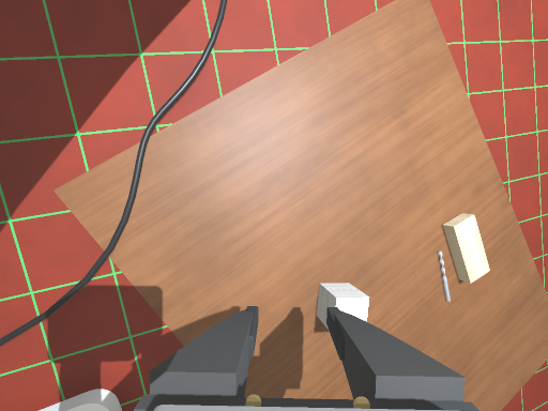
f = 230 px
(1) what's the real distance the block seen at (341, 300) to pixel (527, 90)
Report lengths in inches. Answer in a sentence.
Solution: The direct distance between the block seen at (341, 300) and pixel (527, 90) works out to 11.6 inches.
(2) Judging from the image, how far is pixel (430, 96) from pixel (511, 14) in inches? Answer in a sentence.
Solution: The actual distance between pixel (430, 96) and pixel (511, 14) is close to 5.2 inches.
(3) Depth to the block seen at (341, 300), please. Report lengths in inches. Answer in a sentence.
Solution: Looking through the camera, the block seen at (341, 300) is about 6.6 inches away.
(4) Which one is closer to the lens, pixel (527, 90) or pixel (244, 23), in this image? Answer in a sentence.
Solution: Checking pixel (527, 90) against pixel (244, 23), the one with less depth is pixel (244, 23).
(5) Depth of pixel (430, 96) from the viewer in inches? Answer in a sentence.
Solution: The range from the camera to pixel (430, 96) is 8.3 inches.
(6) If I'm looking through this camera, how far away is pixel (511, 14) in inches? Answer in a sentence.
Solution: The distance from the camera to pixel (511, 14) is 9.0 inches.
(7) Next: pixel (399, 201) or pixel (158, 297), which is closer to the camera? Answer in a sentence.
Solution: Pixel (399, 201) and pixel (158, 297) differ in depth, and the closer of them is pixel (158, 297).
